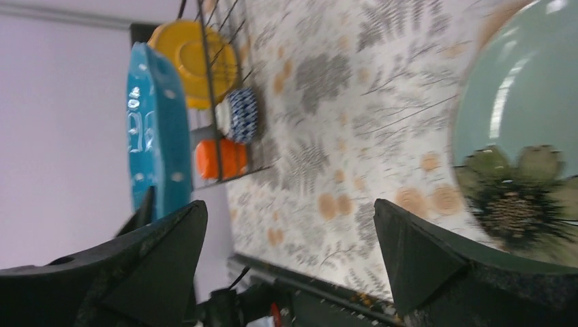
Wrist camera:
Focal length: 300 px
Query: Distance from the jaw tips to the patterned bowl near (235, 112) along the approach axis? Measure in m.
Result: 0.351 m
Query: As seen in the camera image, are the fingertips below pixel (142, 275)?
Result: no
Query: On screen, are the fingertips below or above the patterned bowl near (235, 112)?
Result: below
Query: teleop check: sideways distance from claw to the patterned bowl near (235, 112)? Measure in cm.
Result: left: 10.5 cm
